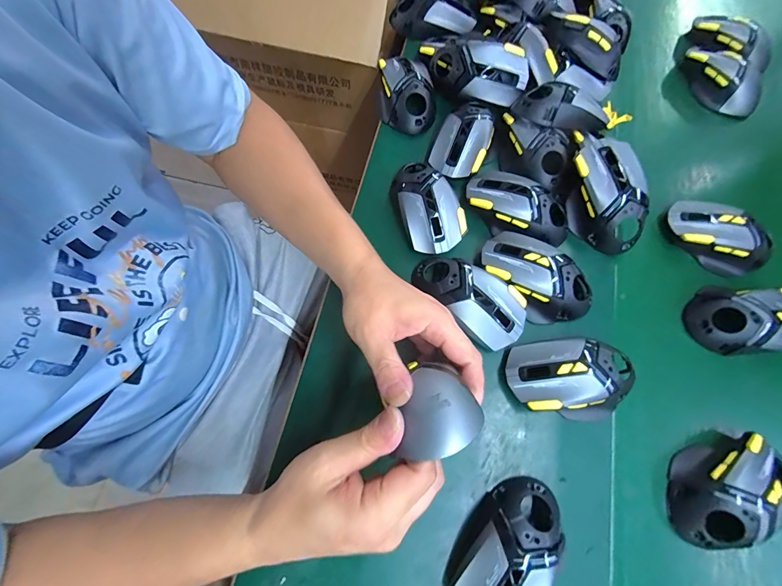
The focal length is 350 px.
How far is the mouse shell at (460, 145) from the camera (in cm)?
41.0
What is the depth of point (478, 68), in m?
0.400
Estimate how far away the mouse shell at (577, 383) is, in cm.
32.3
